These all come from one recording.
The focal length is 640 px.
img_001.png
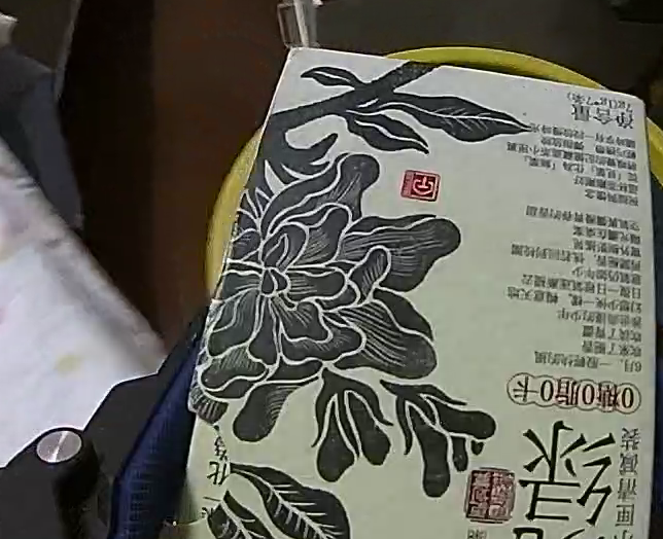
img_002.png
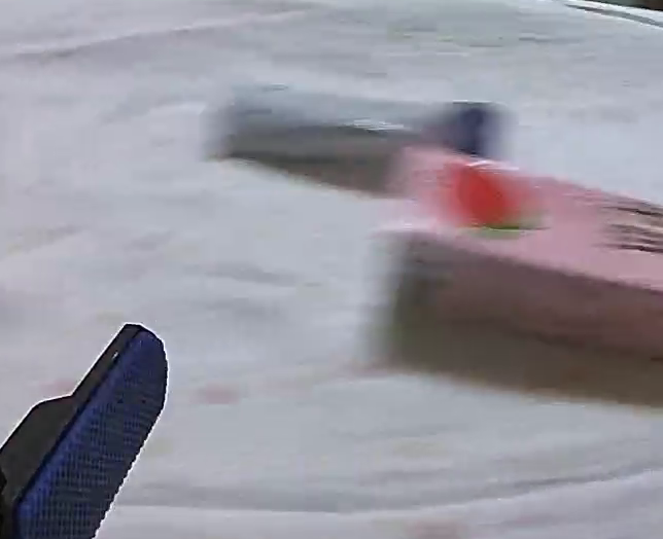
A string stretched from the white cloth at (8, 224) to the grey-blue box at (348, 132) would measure 152 mm.
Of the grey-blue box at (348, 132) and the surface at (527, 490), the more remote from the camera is the grey-blue box at (348, 132).
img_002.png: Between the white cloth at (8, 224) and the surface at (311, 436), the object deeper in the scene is the white cloth at (8, 224).
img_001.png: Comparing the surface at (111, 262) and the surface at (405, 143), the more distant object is the surface at (111, 262).
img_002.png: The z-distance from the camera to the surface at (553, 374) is 218 mm.
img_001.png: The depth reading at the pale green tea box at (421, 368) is 92 mm.
